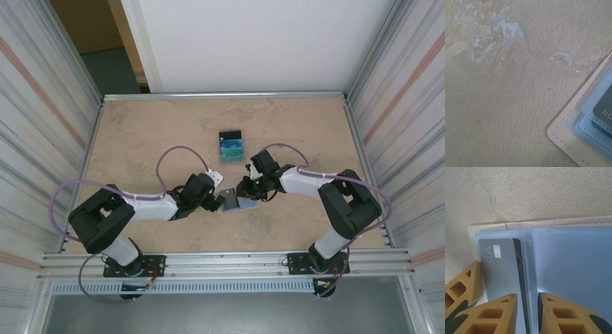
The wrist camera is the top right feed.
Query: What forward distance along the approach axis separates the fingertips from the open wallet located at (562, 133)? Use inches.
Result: Roughly 0.6 in ahead of the tips.
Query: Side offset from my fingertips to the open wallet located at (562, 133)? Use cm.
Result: From here, 2.1 cm right.
